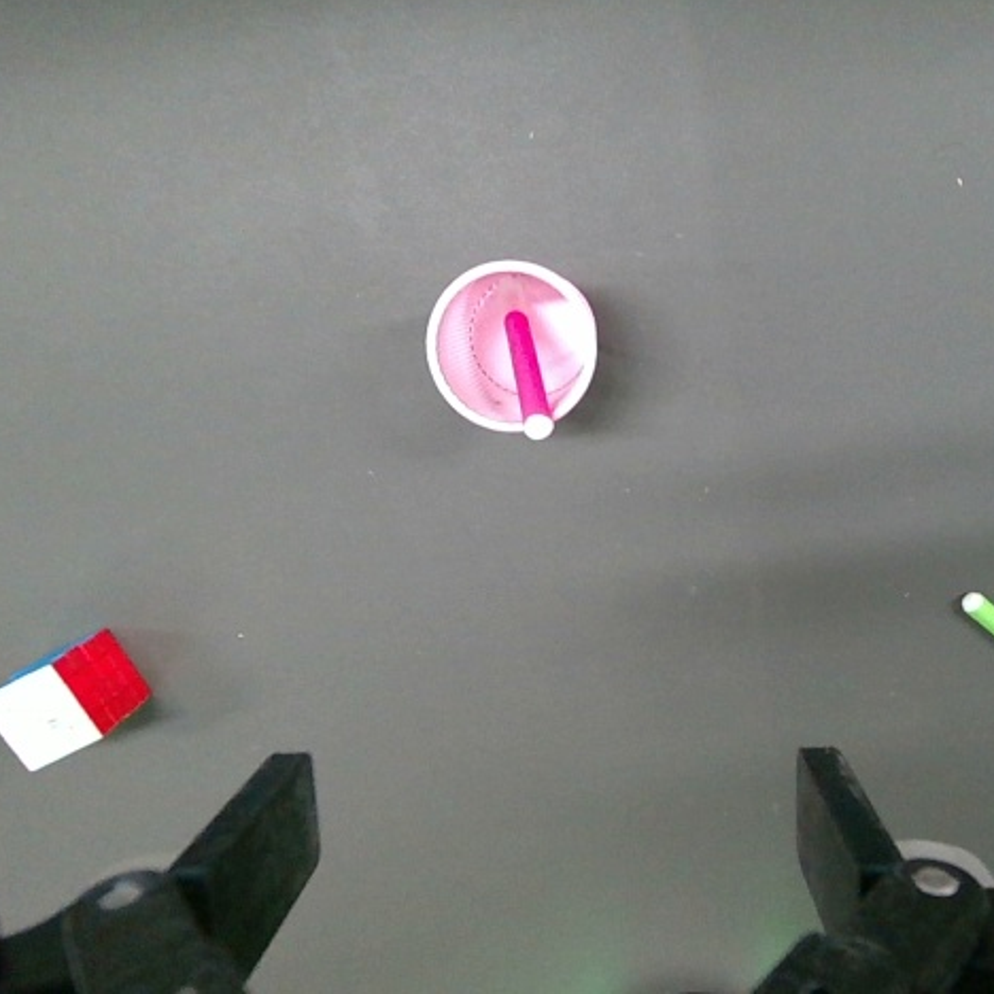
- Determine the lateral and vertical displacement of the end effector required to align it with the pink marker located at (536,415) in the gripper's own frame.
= left 0.029m; up 0.079m
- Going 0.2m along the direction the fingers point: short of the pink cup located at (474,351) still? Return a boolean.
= true
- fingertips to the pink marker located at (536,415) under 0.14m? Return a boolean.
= false
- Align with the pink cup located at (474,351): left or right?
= left
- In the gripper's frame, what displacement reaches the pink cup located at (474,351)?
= left 0.078m; up 0.121m; forward 0.374m
